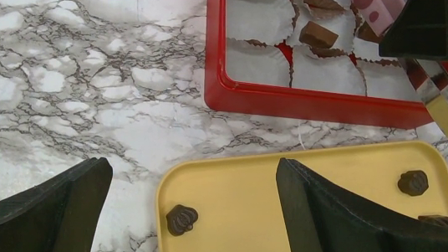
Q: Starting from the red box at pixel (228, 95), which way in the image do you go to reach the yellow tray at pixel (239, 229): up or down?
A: down
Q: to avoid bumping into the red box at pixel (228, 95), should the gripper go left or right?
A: left
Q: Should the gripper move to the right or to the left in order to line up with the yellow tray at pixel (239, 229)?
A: right
